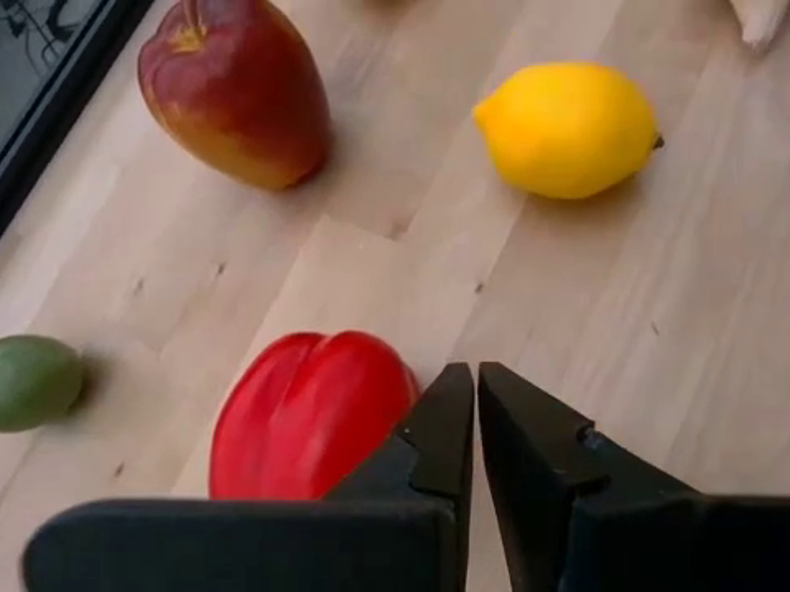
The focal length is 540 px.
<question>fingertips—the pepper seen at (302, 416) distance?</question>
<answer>about 7.9 centimetres</answer>
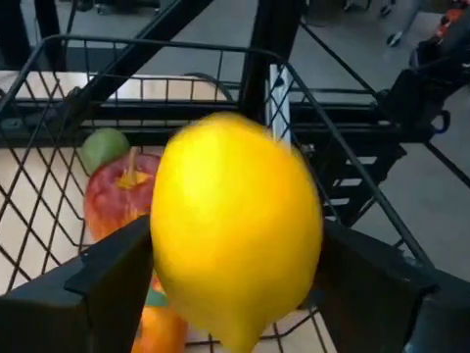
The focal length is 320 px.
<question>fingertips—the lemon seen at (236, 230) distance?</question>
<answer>about 3.6 centimetres</answer>
